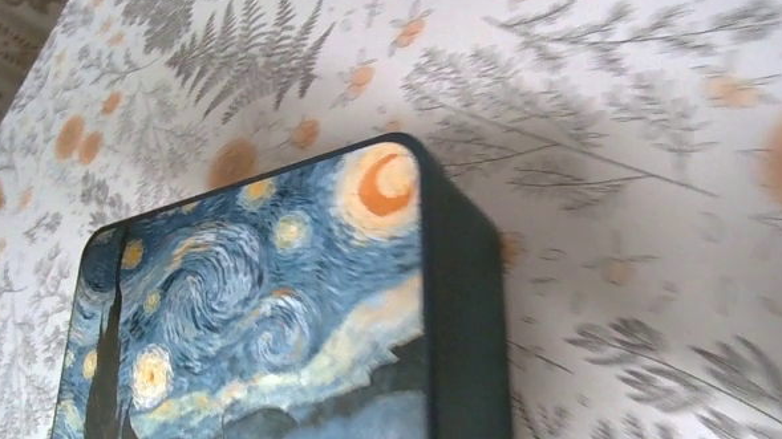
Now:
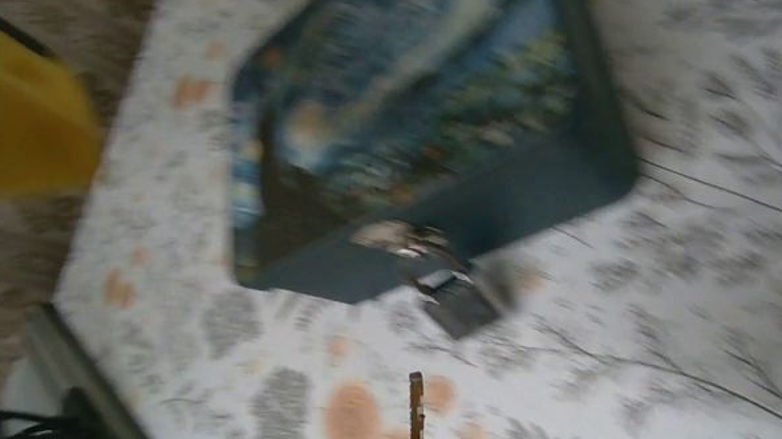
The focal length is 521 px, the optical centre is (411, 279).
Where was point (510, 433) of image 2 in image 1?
out of view
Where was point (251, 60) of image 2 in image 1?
[113, 239]
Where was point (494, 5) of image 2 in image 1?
[364, 369]
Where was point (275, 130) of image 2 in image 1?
[118, 357]
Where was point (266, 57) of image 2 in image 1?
[128, 247]
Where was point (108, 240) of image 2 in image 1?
out of view
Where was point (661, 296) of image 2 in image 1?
out of view
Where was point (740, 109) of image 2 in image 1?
out of view
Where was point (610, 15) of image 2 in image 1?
[520, 297]
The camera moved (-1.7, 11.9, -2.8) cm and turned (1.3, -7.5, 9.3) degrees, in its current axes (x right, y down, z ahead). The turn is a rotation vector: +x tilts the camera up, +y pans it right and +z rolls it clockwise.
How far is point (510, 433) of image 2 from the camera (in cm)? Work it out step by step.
Match in image 1: out of view, so can't triangulate
Estimated depth ≈ 21.8 cm
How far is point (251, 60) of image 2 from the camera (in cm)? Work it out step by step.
Match in image 1: (113, 239)
Lens distortion: small
Corrected for the turn = (113, 239) rotated by (-1.3, 7.5, -9.3) degrees = (196, 293)
Shift in y = 293 - 60 = 233 px
Pixels from centre = 293 - 279 = 14 px
Depth = (focal length * move down - pixels from centre * move ahead) / shift = (521 * 11.9 - 14 * (-2.8)) / 233 = (6199.9 - (-39.2)) / 233 = 6239.1 / 233 = 26.8 cm
